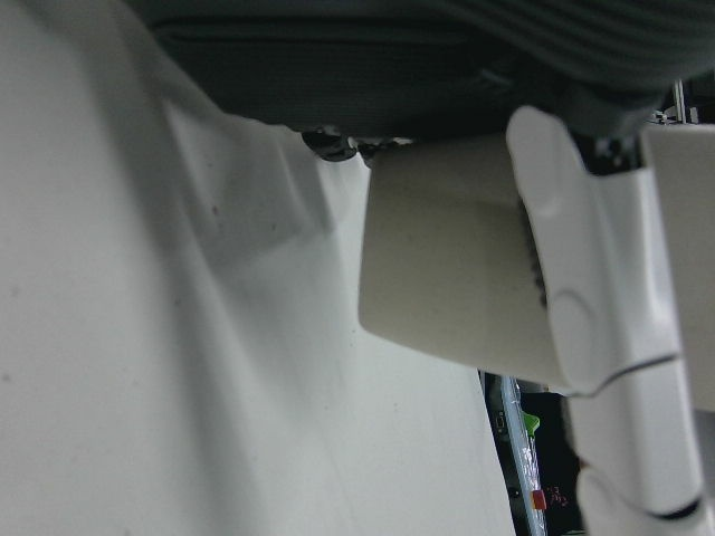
**What's the range from the camera to point [453, 506]?
[a] 371 millimetres
[b] 660 millimetres**
a

**Which is the more faraway one, point [118, 24] or point [561, 313]?
[a] point [561, 313]
[b] point [118, 24]**
b

**How far off is point [651, 508] from whoever took this picture?
[a] 326 millimetres
[b] 167 millimetres
[c] 85 millimetres**
c

**What is the true 3D distance from point [651, 508] to point [39, 370]?
[a] 107 millimetres
[b] 170 millimetres
[c] 424 millimetres
[d] 268 millimetres**
a

